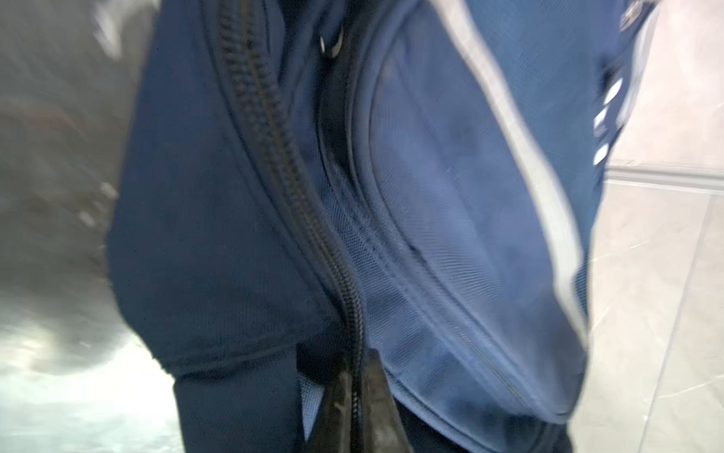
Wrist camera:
What depth does the camera see point <423, 189> at? In millimetres, please. Reply in plain English.
=> 99 mm, roughly.
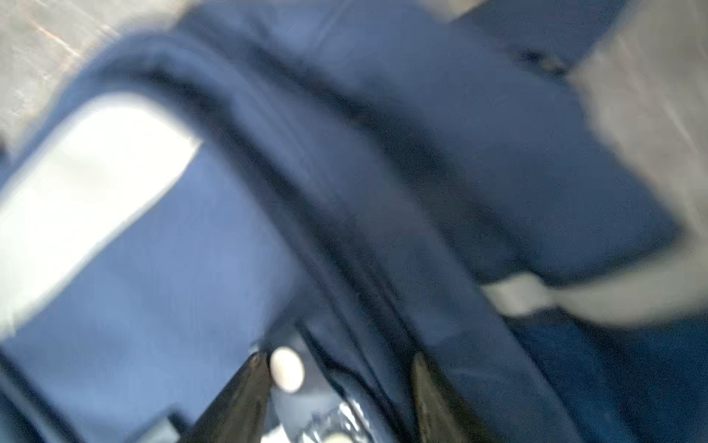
What depth does the camera see point <302, 18> at? In millimetres, please. Reply in plain English.
=> 85 mm, roughly.
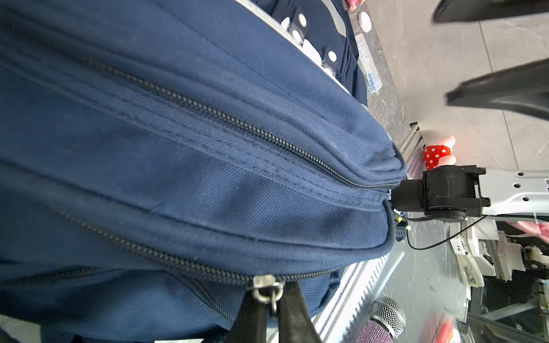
What depth does the camera see point <352, 24> at? In millimetres, please. Reply in plain English.
=> 456 mm, roughly.
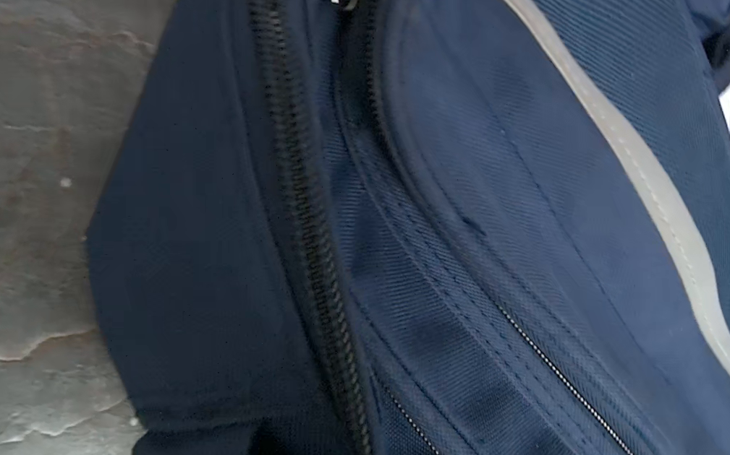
What depth does the camera see point <83, 334> at? In millimetres, please. Reply in plain English.
=> 136 mm, roughly.
